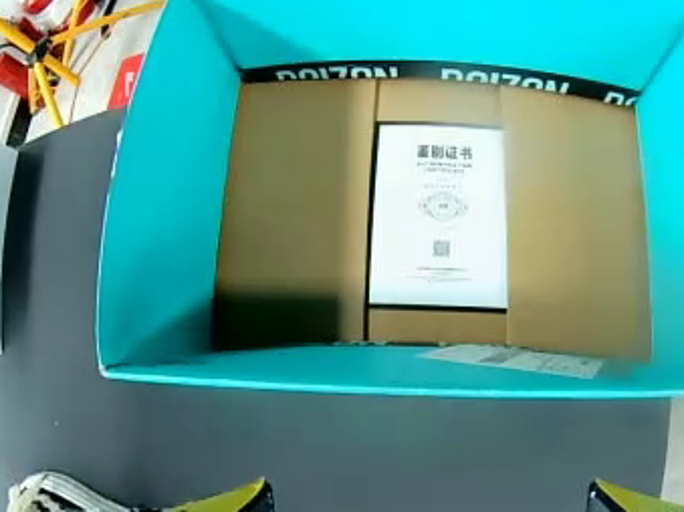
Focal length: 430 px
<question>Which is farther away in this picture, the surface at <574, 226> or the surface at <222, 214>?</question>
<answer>The surface at <222, 214>.</answer>
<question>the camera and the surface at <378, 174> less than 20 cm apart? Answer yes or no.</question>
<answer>No.</answer>
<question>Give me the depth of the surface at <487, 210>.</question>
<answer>34.6 cm.</answer>
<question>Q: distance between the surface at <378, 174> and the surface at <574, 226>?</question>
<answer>17.5 cm.</answer>
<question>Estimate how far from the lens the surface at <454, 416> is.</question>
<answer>31.9 cm.</answer>
